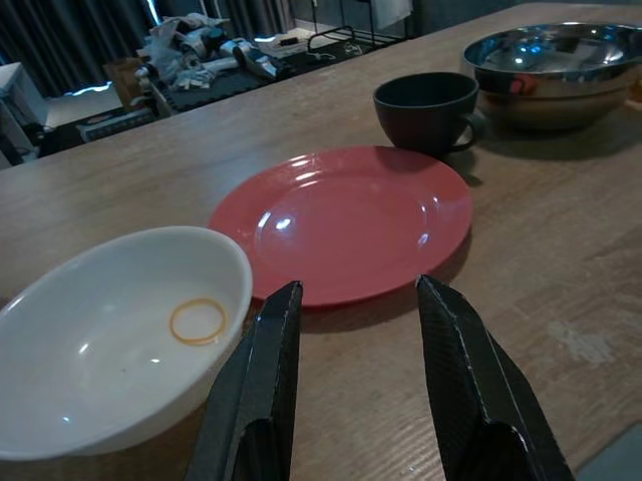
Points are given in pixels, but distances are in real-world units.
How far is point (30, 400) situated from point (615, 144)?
1.518ft

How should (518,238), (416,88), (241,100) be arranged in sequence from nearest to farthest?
(518,238), (416,88), (241,100)

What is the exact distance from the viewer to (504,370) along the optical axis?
7.3 centimetres

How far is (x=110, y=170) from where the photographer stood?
50.8cm

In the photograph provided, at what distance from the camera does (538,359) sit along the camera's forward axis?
0.212 m

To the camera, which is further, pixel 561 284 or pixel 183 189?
pixel 183 189

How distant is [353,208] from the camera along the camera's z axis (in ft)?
1.113

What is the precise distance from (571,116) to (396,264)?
0.764 feet

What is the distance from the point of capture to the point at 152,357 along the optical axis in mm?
241

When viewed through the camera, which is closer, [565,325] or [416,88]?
[565,325]

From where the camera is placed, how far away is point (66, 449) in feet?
0.526

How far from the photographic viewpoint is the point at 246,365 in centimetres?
7.4

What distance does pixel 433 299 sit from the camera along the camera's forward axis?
0.305 ft

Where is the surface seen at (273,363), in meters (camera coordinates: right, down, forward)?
(-0.009, 0.022, 0.073)

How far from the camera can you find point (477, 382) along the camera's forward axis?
70mm

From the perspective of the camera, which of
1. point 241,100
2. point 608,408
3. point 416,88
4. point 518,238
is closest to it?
point 608,408

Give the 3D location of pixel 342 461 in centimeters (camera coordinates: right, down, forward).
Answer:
(0.8, 10.3, 18.8)

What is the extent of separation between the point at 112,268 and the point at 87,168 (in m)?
0.322

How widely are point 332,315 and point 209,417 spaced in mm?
196

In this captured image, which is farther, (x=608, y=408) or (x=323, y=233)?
(x=323, y=233)

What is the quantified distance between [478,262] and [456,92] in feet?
0.628

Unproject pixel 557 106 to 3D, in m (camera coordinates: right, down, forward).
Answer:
(0.204, -0.117, 0.358)

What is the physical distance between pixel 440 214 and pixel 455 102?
0.101 meters
